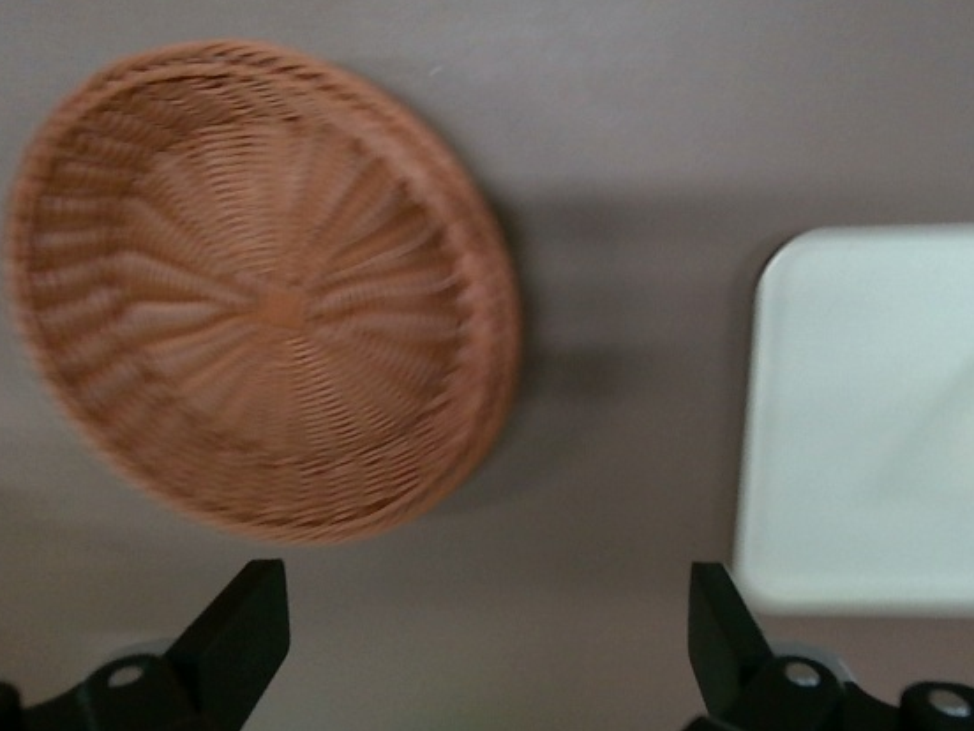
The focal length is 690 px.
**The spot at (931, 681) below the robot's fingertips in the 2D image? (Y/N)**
Y

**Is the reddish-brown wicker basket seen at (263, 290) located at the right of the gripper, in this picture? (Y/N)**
N

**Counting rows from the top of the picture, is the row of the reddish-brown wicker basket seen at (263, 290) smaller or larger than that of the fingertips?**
smaller

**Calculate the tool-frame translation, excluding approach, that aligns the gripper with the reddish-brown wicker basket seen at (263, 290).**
15.9 cm to the left, then 4.6 cm up

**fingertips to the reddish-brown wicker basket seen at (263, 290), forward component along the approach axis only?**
26.8 cm

